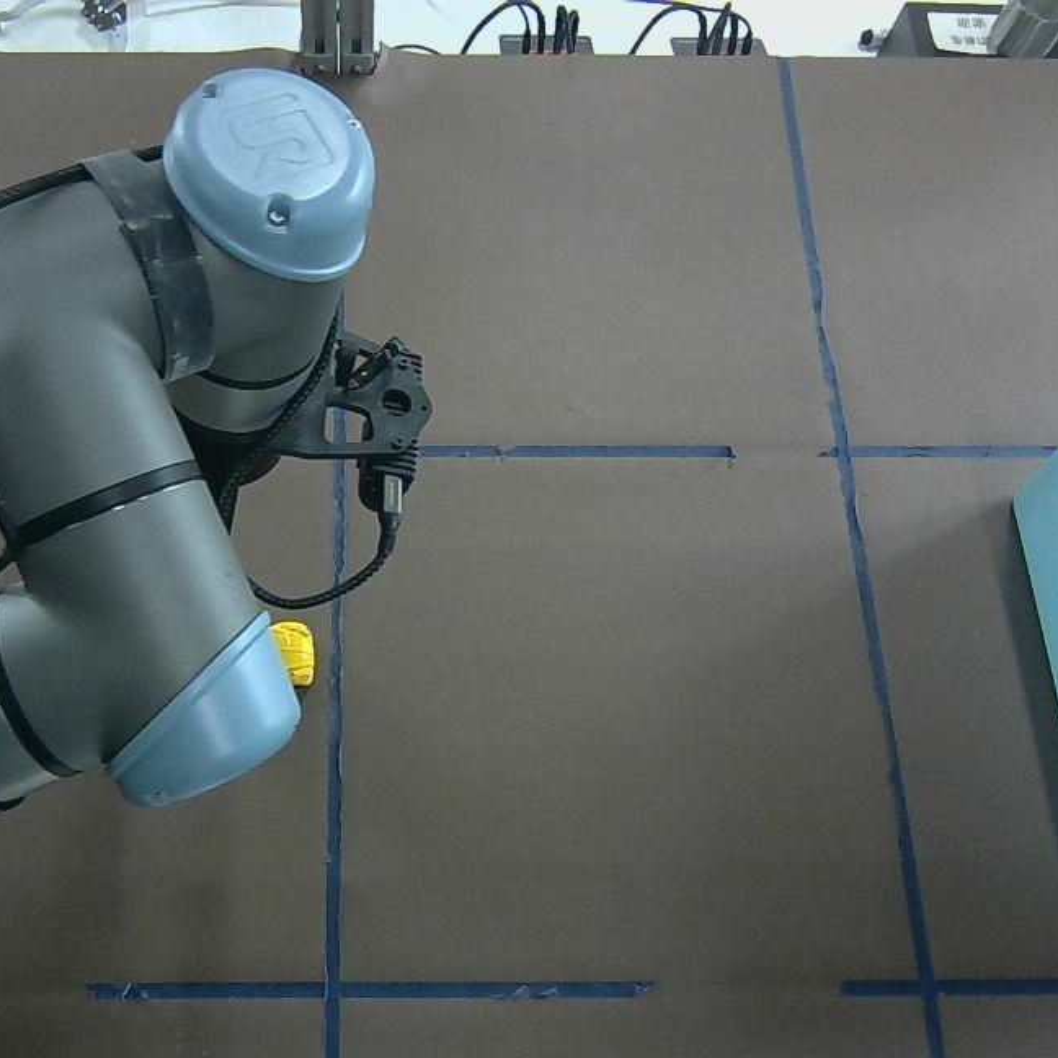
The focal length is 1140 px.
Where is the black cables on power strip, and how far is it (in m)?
(733, 36), 1.130 m
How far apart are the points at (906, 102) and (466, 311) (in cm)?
46.1
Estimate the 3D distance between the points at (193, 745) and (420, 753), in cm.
43.8
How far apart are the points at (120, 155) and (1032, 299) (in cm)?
78.4
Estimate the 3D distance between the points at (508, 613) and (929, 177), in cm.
55.5
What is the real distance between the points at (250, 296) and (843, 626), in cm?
60.0
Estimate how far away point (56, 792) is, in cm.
79.9
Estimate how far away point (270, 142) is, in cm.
40.2
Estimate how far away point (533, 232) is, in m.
0.97
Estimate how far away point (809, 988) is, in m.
0.76
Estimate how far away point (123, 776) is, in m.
0.40
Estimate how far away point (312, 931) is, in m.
0.77
